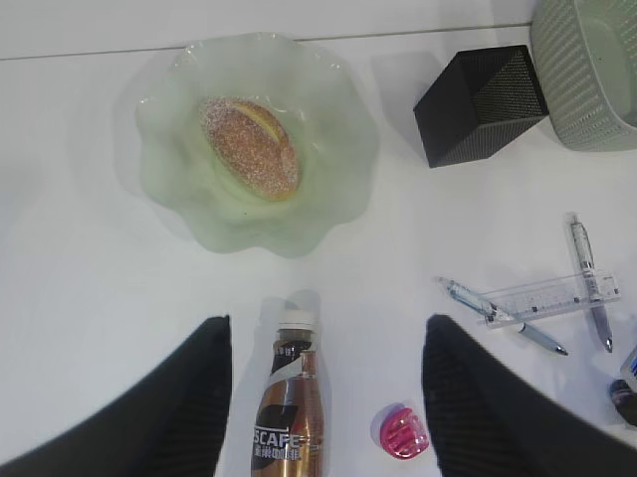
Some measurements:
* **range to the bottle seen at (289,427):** 0.385 metres
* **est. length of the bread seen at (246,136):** 0.113 metres
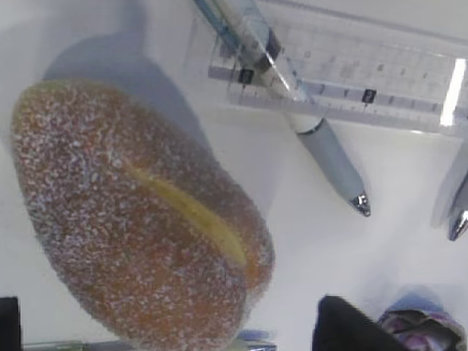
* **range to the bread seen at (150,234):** 0.142 metres
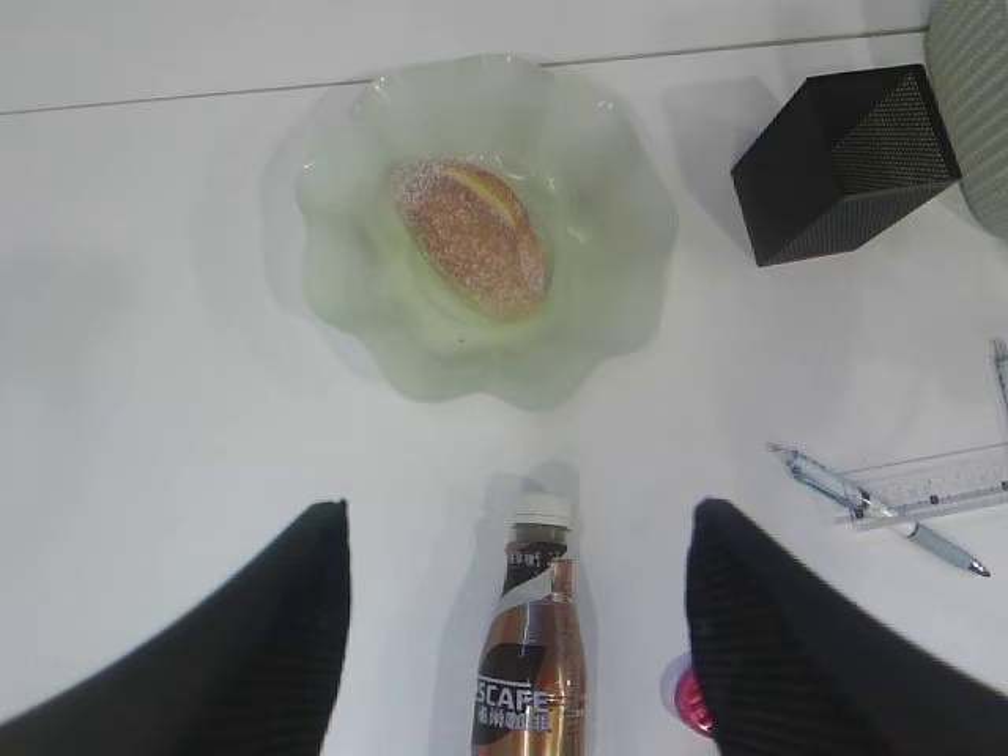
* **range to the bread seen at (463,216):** 0.428 metres
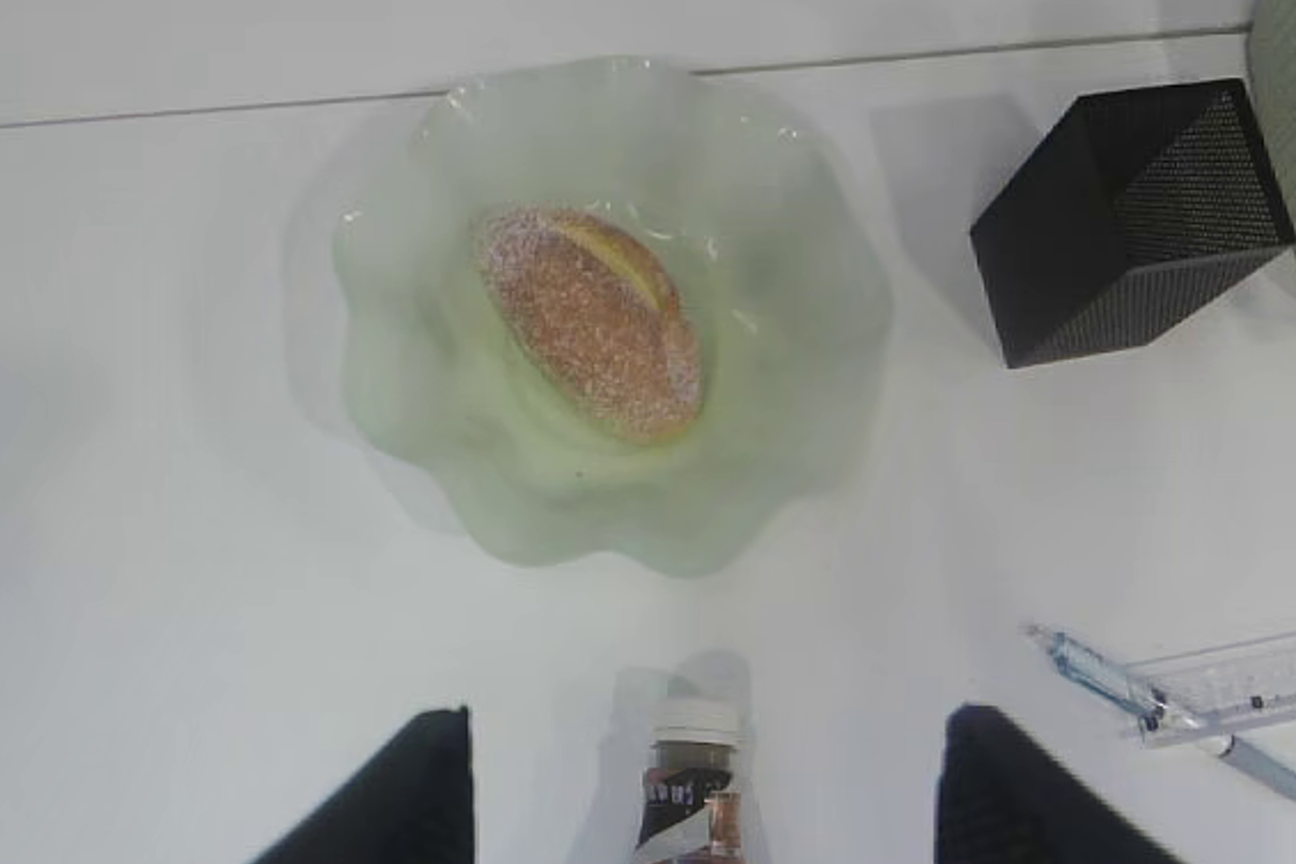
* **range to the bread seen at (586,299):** 0.426 metres
